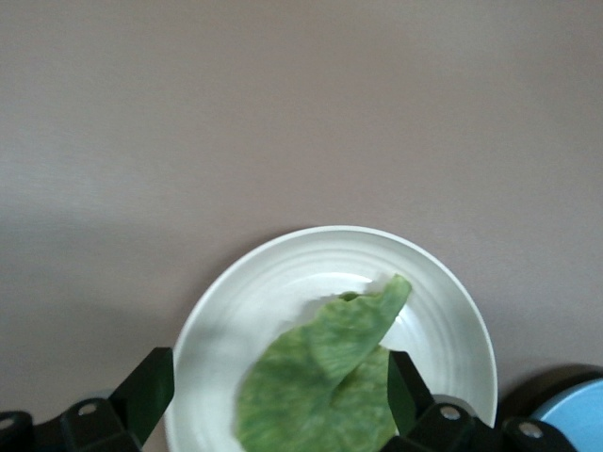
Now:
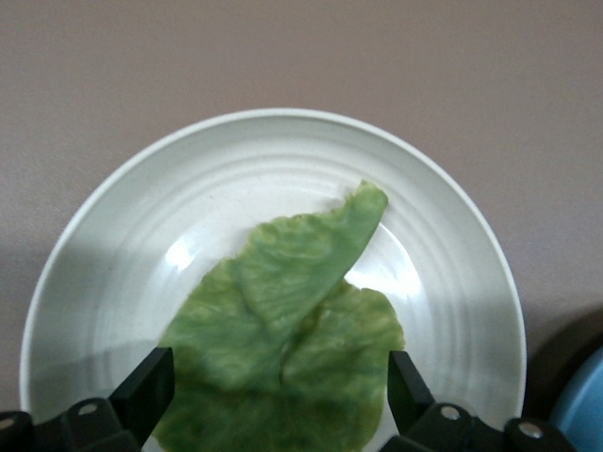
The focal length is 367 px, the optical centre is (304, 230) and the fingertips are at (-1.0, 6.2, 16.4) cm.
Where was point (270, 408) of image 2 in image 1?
[321, 429]
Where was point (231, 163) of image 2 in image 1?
[303, 254]
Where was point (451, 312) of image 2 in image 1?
[448, 367]
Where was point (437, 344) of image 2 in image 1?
[436, 388]
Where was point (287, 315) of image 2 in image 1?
[340, 369]
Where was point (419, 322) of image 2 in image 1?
[425, 372]
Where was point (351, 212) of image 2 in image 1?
[387, 297]
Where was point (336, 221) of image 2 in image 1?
[376, 303]
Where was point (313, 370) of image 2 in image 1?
[351, 404]
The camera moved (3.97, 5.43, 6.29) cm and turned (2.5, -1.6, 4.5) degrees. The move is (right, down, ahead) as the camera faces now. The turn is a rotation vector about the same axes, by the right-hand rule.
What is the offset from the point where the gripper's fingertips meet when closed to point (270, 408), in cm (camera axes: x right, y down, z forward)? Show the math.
Match in image 1: (321, 429)
Lens distortion: small
Corrected for the turn = (321, 429) rotated by (-2.5, 1.6, -4.5) degrees = (348, 448)
Parallax in x = 348 - 270 = 78 px
Pixels from centre = 348 - 304 = 44 px
Depth = (focal length * move right - pixels from centre * move ahead) / parallax = (367 * 3.97 - 44 * 6.29) / 78 = (1456.99 - 276.76) / 78 = 1180.23 / 78 = 15.1 cm
Right of the camera = (x - centre x) * depth / focal length = (270 - 304) * 15.1 / 367 = -1.4 cm
Down from the camera = (y - centre y) * depth / focal length = (408 - 230) * 15.1 / 367 = 7.3 cm
From the fingertips = (right, down, depth) - fingertips = (-1.4, 7.3, 15.1) - (-1.0, 6.2, 16.4) = (-0.4, 1.1, -1.3) cm
If I closed now, would that point be between the fingertips? maybe
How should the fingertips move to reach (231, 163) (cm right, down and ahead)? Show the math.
Match in image 1: (303, 254)
Lens distortion: small
Corrected for the turn = (303, 254) rotated by (-2.5, 1.6, -4.5) degrees = (316, 270)
Parallax in y = 270 - 163 = 107 px
Pixels from centre = 270 - 230 = 40 px
Depth = (focal length * move down - pixels from centre * move ahead) / parallax = (367 * 5.43 - 40 * 6.29) / 107 = (1992.81 - 251.6) / 107 = 1741.21 / 107 = 16.3 cm
Right of the camera = (x - centre x) * depth / focal length = (231 - 304) * 16.3 / 367 = -3.2 cm
Down from the camera = (y - centre y) * depth / focal length = (163 - 230) * 16.3 / 367 = -3.0 cm
From the fingertips = (right, down, depth) - fingertips = (-3.2, -3.0, 16.3) - (-1.0, 6.2, 16.4) = (-2.2, -9.2, -0.1) cm
If I closed now, would that point be between the fingertips? no
